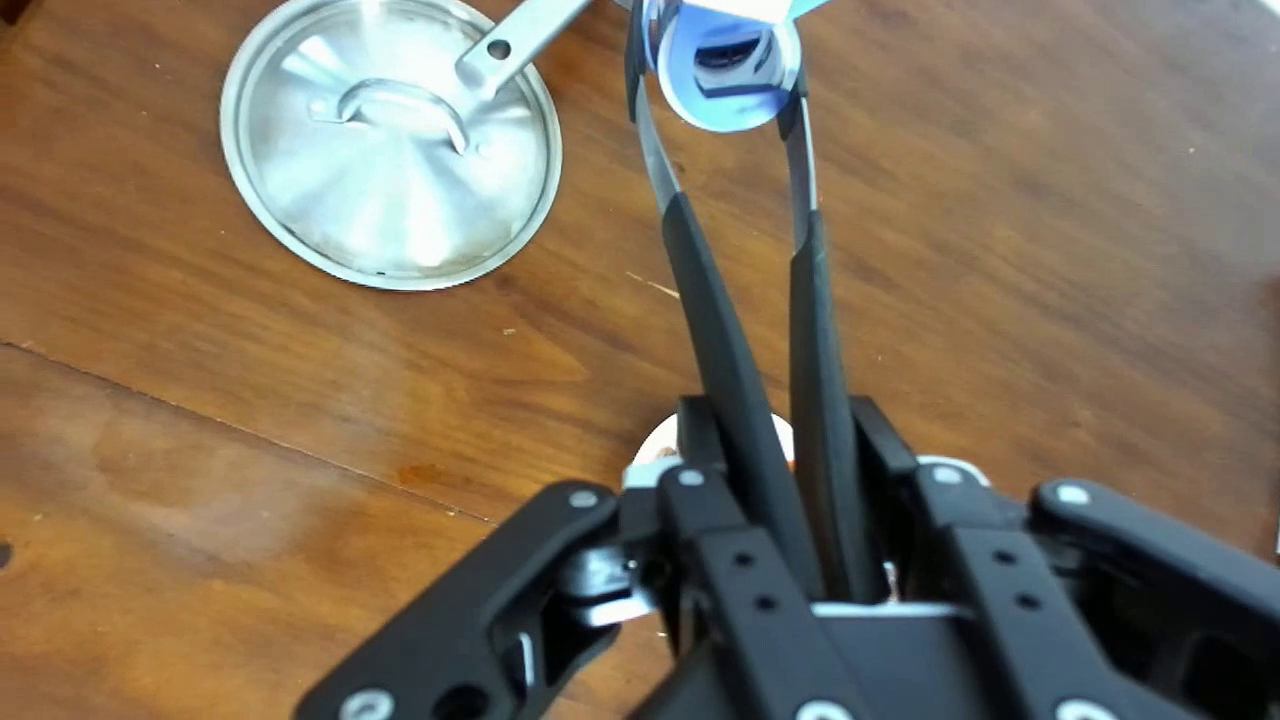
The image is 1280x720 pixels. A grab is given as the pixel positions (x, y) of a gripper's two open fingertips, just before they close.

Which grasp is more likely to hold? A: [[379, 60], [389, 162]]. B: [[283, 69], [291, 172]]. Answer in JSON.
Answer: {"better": "A", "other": "misses"}

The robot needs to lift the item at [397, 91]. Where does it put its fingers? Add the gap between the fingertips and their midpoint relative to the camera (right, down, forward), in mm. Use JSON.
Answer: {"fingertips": [[358, 141], [431, 87]], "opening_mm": 55, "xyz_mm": [-143, -144, 423]}

